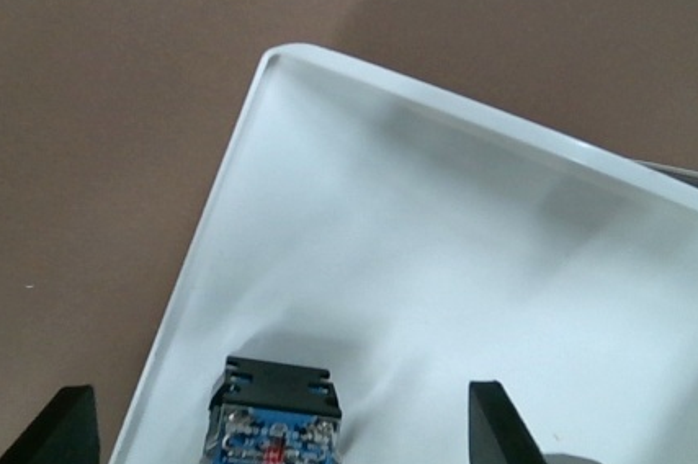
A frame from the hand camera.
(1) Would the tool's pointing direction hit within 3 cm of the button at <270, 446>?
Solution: Yes
